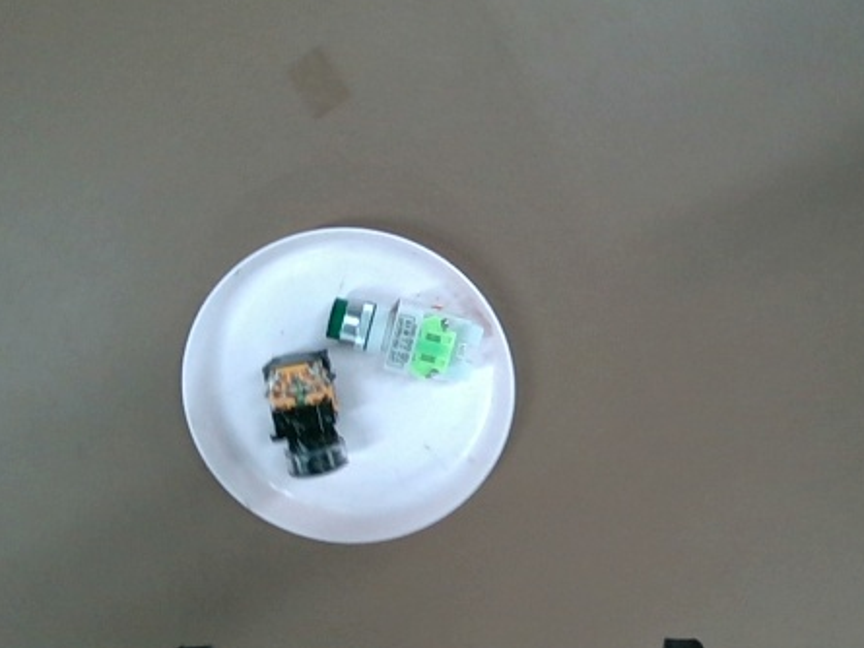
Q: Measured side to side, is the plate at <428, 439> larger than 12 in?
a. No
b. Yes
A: a.
